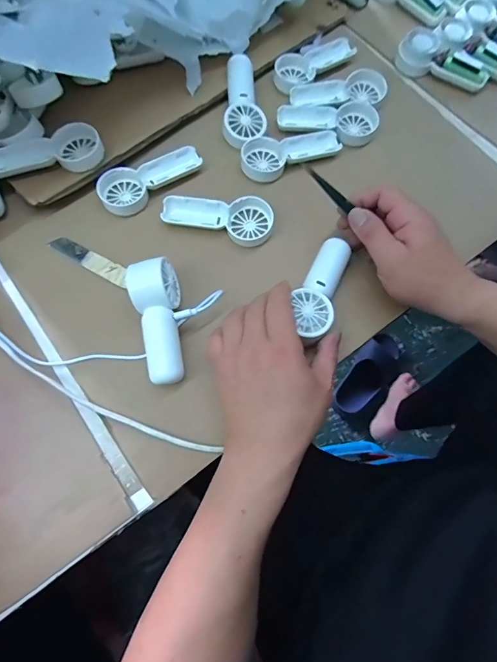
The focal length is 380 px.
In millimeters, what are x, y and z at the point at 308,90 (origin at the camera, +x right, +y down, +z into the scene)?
(70, -279, 450)

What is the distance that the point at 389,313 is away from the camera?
0.37 meters

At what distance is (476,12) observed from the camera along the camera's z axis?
1.570 feet

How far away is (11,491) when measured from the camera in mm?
312

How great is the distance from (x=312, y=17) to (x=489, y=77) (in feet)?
0.75

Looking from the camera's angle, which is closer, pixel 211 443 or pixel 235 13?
pixel 211 443

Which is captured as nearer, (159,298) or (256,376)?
(256,376)

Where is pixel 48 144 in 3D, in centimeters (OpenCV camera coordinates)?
(-20.2, -18.7, 39.0)

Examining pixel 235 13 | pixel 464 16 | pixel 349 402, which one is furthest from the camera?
pixel 349 402

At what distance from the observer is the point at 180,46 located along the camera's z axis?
0.42m

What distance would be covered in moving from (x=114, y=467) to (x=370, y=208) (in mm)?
322

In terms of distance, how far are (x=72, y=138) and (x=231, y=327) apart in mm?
263

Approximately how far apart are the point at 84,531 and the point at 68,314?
191 millimetres

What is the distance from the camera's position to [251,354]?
0.986 ft

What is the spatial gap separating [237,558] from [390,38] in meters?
0.61

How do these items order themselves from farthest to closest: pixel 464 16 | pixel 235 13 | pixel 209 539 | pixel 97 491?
pixel 464 16
pixel 235 13
pixel 97 491
pixel 209 539

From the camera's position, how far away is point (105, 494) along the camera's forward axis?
313 millimetres

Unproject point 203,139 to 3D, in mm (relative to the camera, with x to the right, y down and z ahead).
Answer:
(-48, -208, 420)

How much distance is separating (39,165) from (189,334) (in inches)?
8.97

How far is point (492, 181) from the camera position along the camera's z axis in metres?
0.45

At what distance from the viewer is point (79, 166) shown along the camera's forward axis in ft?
1.29

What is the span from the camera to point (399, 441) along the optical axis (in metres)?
1.00

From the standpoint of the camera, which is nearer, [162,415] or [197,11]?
[162,415]
